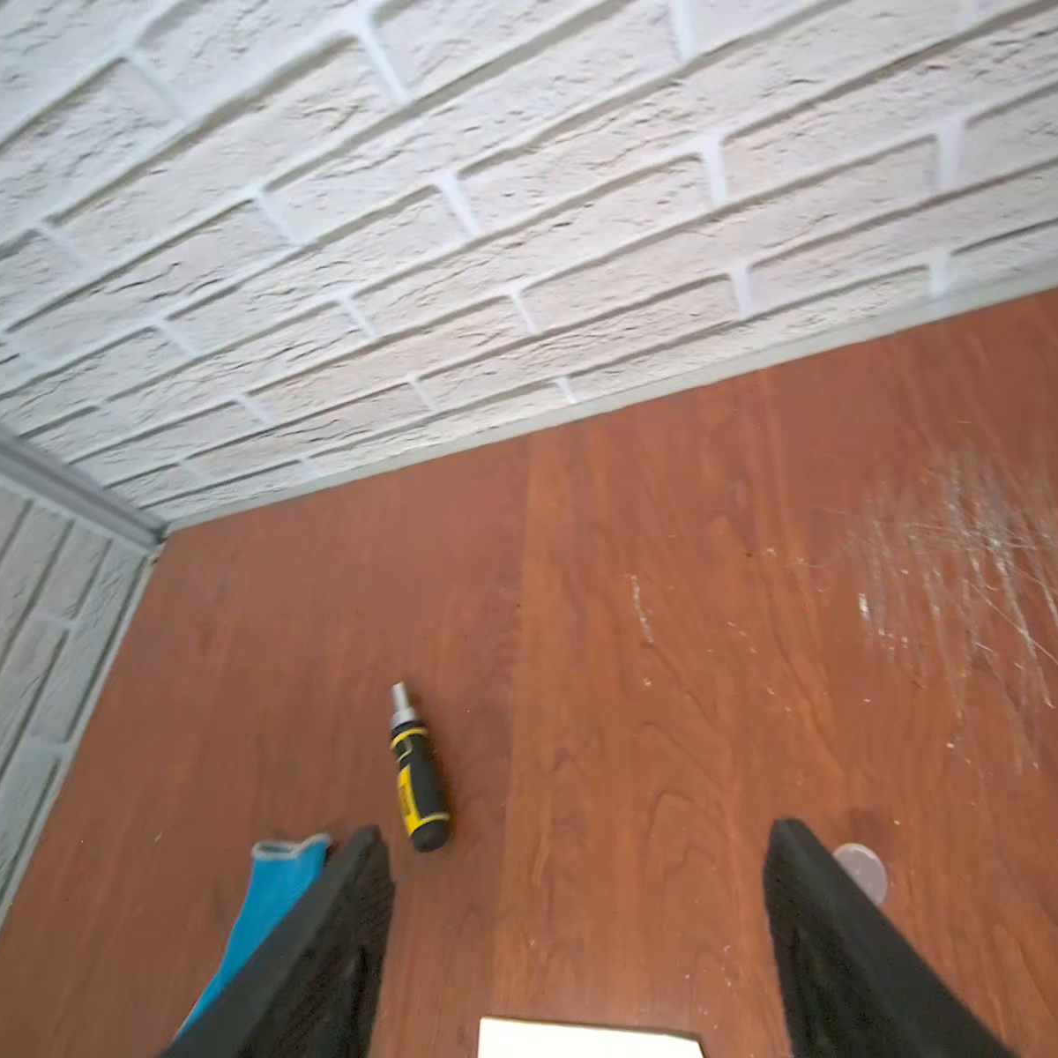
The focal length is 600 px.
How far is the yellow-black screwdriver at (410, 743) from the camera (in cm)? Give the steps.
Real span ≈ 11.9 cm
Opposite edges: (397, 683), (435, 850)
Span in the image = √((435 − 397)² + (850 − 683)²) = 171 px
Distance from the camera = focal length × real span ÷ span in the image = 600 × 11.9 ÷ 171 = 41.8 cm
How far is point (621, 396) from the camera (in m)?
0.55
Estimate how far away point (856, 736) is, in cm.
33.3
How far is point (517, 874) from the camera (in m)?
0.37
